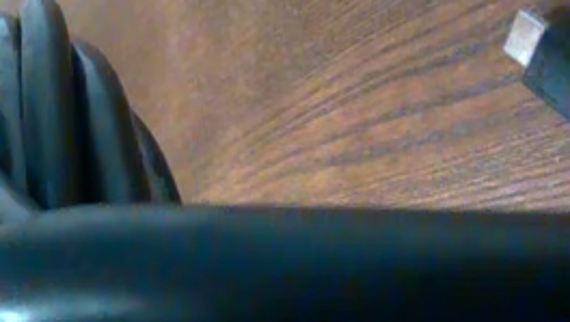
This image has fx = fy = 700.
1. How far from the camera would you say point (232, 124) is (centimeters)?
31.8
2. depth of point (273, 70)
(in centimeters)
29.0
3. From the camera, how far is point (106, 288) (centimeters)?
5.8
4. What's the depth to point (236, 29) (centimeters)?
30.5
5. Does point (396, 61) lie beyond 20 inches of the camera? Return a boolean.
false
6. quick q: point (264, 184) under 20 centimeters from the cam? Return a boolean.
false
